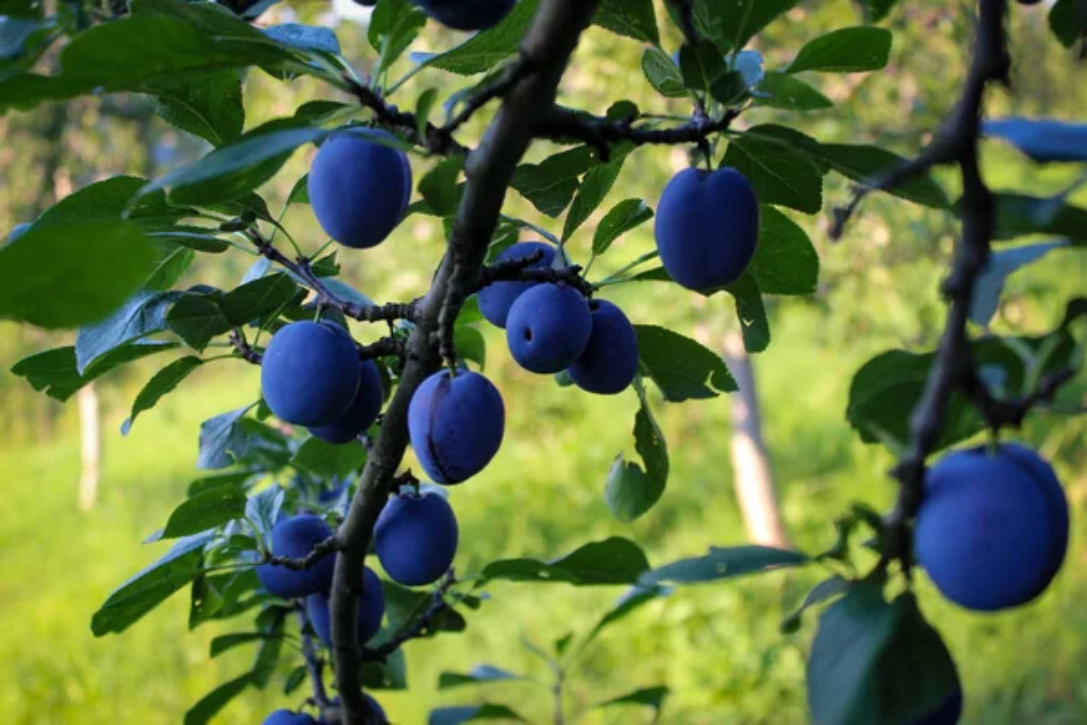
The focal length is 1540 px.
camera range to the point at column 486, row 182	46.7 centimetres
3D distance between the green leaf at column 238, row 164 and the cluster of plums at column 562, row 327	14.4 centimetres
the green leaf at column 238, row 164 vs the cluster of plums at column 562, row 327 nearer camera	The green leaf
lens-to-blue plum at column 991, row 526 distance	41.0 centimetres
depth to the plum tree branch at column 625, row 129	50.9 centimetres
deeper object, the point at column 301, row 356 vs the point at column 1008, row 575	The point at column 301, row 356
the point at column 620, row 352 distance from viewpoint	57.7 centimetres
